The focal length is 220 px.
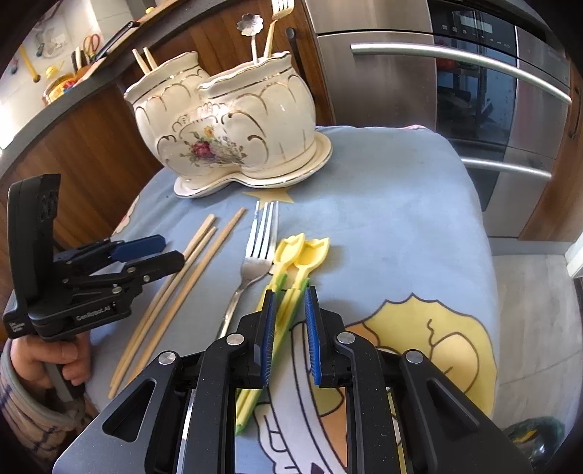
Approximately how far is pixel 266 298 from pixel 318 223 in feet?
0.27

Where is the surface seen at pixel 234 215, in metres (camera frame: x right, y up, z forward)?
(-0.053, 0.024, 0.203)

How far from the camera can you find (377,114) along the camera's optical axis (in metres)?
0.35

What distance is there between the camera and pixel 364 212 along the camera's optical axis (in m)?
0.17

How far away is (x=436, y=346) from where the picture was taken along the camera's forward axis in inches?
3.67

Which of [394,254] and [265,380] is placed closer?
[265,380]

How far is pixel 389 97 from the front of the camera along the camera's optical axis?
313 mm

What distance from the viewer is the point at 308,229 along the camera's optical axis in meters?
0.17

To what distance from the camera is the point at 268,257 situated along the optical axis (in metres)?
0.16

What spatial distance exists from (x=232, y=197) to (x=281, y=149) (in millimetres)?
80

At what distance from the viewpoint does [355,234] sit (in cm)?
15.5

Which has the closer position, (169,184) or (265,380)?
(265,380)

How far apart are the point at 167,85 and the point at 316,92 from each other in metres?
0.29

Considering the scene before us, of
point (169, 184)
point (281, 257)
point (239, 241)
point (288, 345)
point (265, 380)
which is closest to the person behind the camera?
point (265, 380)

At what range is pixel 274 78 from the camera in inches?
5.07

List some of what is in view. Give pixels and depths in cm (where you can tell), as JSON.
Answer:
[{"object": "cloth-covered table", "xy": [418, 218], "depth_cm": 14.7}, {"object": "flower spoon", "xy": [250, 27]}, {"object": "steel oven", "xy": [473, 109]}, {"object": "silver fork", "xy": [254, 263], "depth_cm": 16.3}, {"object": "gold fork", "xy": [271, 35]}, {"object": "flowered ceramic holder", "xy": [226, 120], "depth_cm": 14.2}]

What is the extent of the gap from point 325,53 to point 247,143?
0.931 feet

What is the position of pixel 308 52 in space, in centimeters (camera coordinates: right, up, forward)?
(2.8, 31.7, 27.9)
